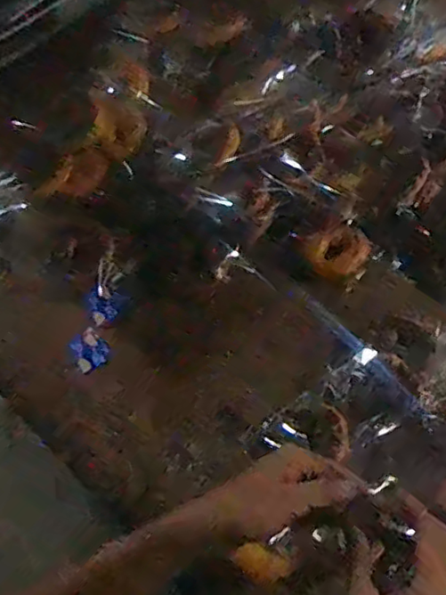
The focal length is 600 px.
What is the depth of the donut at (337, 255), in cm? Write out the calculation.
Opposite edges: (302, 249), (372, 249)
Physical size ≈ 9.5 cm
Size in pixels = 372 - 302 = 70 px
Depth = focal length * physical size / size in pixels = 600 * 9.5 / 70 = 81.4 cm
